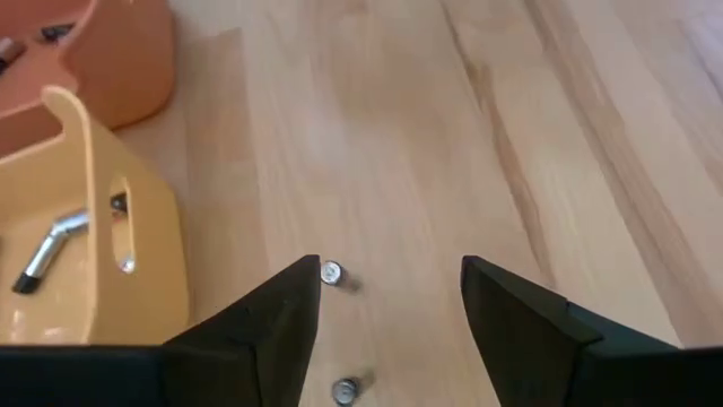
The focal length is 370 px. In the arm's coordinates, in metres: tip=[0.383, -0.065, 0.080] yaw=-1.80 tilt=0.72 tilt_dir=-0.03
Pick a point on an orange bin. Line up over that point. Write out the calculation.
Orange bin: at (109, 62)
Where the gripper would land: (413, 300)
Offset right in the picture ~ -0.159 m
Offset up in the picture ~ 0.124 m
Picture right, in the arm's axes = (cos(yaw), sin(yaw)) = (cos(-1.80), sin(-1.80)) = (-0.227, -0.974)
Picture up, in the arm's axes = (-sin(yaw), cos(yaw)) = (0.974, -0.227)
Move = offset right * picture right + offset up * picture up = -0.159 * (-0.227, -0.974) + 0.124 * (0.974, -0.227) = (0.157, 0.127) m
New position = tip + move = (0.383, -0.065) + (0.157, 0.127) = (0.540, 0.062) m
Distance to move = sqrt(0.157**2 + 0.127**2) = 0.202 m
Lined up before moving (within 0.02 m)? 0.202 >= 0.02, so no
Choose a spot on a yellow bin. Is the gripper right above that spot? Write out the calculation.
Yellow bin: at (96, 304)
Where the gripper would land: (413, 300)
Offset right in the picture ~ -0.115 m
Offset up in the picture ~ -0.007 m
Picture right, in the arm's axes = (cos(yaw), sin(yaw)) = (cos(-1.80), sin(-1.80)) = (-0.227, -0.974)
Picture up, in the arm's axes = (-sin(yaw), cos(yaw)) = (0.974, -0.227)
Move = offset right * picture right + offset up * picture up = -0.115 * (-0.227, -0.974) + (-0.007) * (0.974, -0.227) = (0.019, 0.114) m
New position = tip + move = (0.383, -0.065) + (0.019, 0.114) = (0.402, 0.049) m
Distance to move = sqrt(0.019**2 + 0.114**2) = 0.116 m
Lined up (within 0.02 m)? 0.116 >= 0.02, so no
